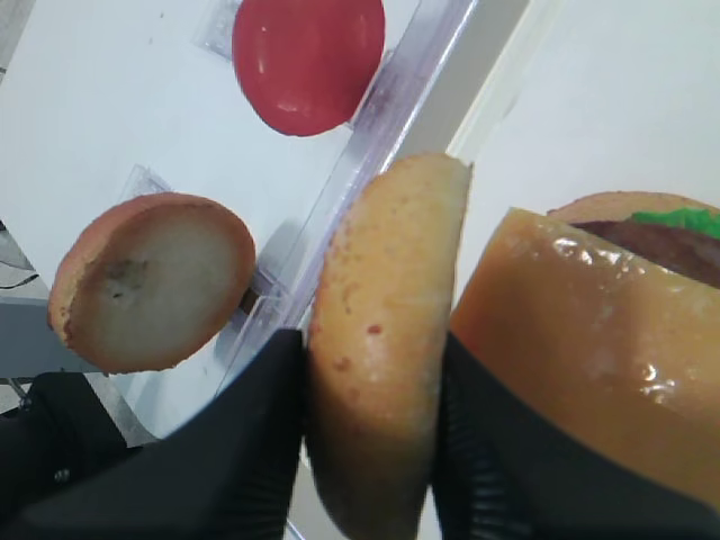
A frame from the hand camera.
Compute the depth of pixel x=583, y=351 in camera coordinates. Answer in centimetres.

15.3

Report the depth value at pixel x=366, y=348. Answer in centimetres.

9.8

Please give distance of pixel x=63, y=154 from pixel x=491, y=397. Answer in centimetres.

45.5

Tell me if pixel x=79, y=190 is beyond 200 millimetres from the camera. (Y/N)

Y

